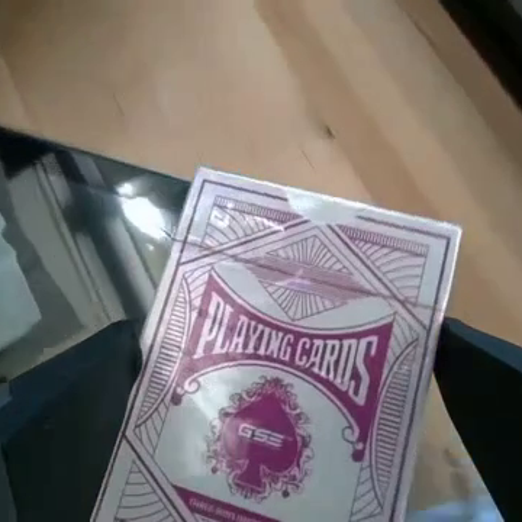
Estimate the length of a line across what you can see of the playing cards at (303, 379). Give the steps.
Physical span ≈ 6.3 cm
Endpoints: (141, 343), (421, 406)
Span in pixels = √((421 - 141)² + (406 - 343)²) = 287 px
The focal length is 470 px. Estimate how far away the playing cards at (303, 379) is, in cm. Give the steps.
Distance from the camera = focal length × physical span / span in pixels = 470 × 6.3 / 287 = 10.3 cm
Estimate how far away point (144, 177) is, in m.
0.13
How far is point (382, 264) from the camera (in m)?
0.11
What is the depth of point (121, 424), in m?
0.10
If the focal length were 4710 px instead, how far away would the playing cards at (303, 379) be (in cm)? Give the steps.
Distance from the camera = focal length × physical span / span in pixels = 4710 × 6.3 / 287 = 103.4 cm
